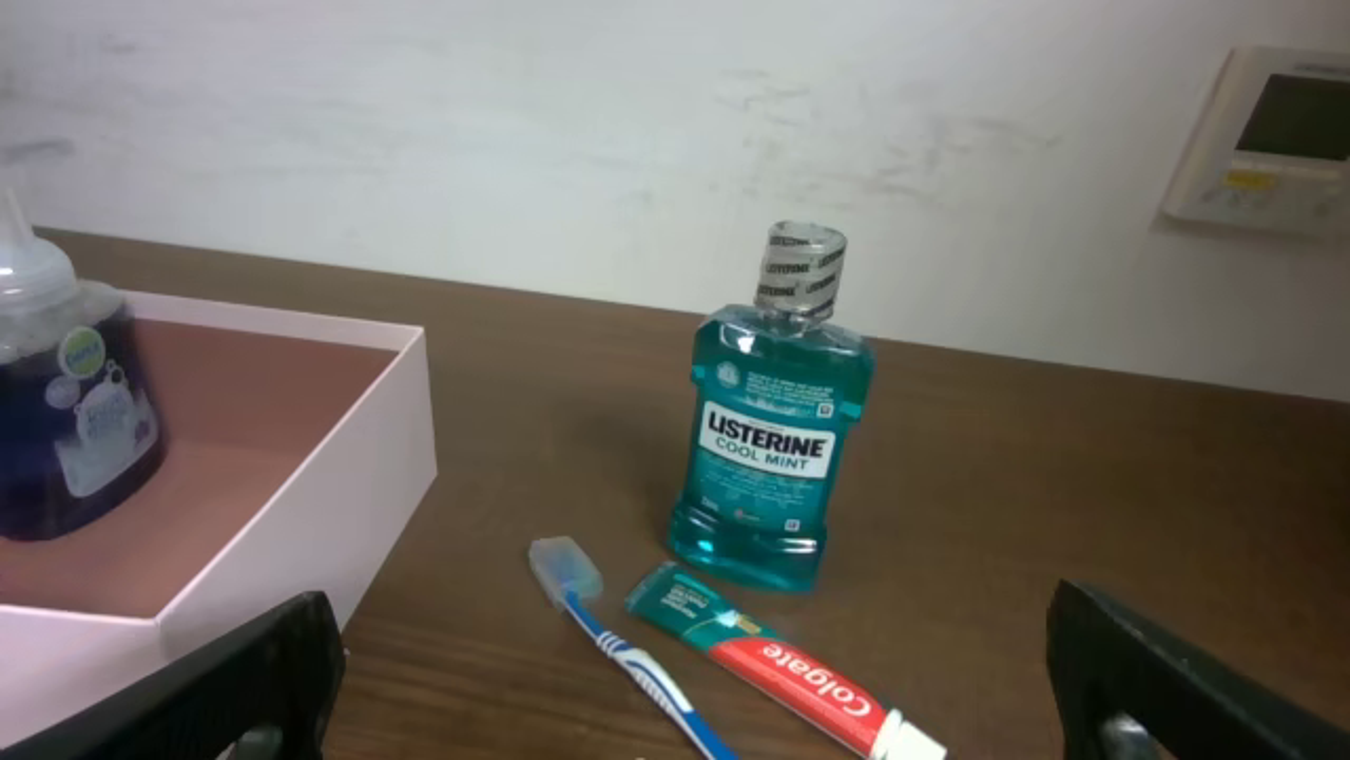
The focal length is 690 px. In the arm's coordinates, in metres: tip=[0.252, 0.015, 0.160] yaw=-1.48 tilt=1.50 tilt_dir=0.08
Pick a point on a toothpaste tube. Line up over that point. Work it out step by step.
Toothpaste tube: pixel (775, 668)
Where the gripper would land: below the image
Error right in the image ≈ 0.058 m
Error up in the image ≈ 0.121 m
Image right, in the arm's axes = (cos(yaw), sin(yaw)) = (cos(-1.48), sin(-1.48)) = (0.091, -0.996)
Image up, in the arm's axes = (-sin(yaw), cos(yaw)) = (0.996, 0.091)
Move = error right × image right + error up × image up = 0.058 × (0.091, -0.996) + 0.121 × (0.996, 0.091) = (0.126, -0.047) m
Goal = tip + move = (0.252, 0.015) + (0.126, -0.047) = (0.378, -0.032) m
Distance to move = √(0.126² + (-0.047)²) = 0.134 m
Already lined up (within 0.02 m)? 0.134 ≥ 0.02, so no
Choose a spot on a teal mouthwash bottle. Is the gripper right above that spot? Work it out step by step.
Teal mouthwash bottle: pixel (781, 362)
Where the gripper would land: below the image
Error right in the image ≈ 0.050 m
Error up in the image ≈ 0.180 m
Image right, in the arm's axes = (cos(yaw), sin(yaw)) = (cos(-1.48), sin(-1.48)) = (0.091, -0.996)
Image up, in the arm's axes = (-sin(yaw), cos(yaw)) = (0.996, 0.091)
Move = error right × image right + error up × image up = 0.050 × (0.091, -0.996) + 0.180 × (0.996, 0.091) = (0.184, -0.033) m
Goal = tip + move = (0.252, 0.015) + (0.184, -0.033) = (0.436, -0.018) m
Distance to move = √(0.184² + (-0.033)²) = 0.187 m
Lined up (within 0.02 m)? 0.187 ≥ 0.02, so no
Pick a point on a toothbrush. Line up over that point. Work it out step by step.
Toothbrush: pixel (560, 562)
Where the gripper would land: below the image
Error right in the image ≈ -0.035 m
Error up in the image ≈ 0.173 m
Image right, in the arm's axes = (cos(yaw), sin(yaw)) = (cos(-1.48), sin(-1.48)) = (0.091, -0.996)
Image up, in the arm's axes = (-sin(yaw), cos(yaw)) = (0.996, 0.091)
Move = error right × image right + error up × image up = -0.035 × (0.091, -0.996) + 0.173 × (0.996, 0.091) = (0.169, 0.051) m
Goal = tip + move = (0.252, 0.015) + (0.169, 0.051) = (0.421, 0.066) m
Distance to move = √(0.169² + 0.051²) = 0.177 m
Already lined up (within 0.02 m)? 0.177 ≥ 0.02, so no
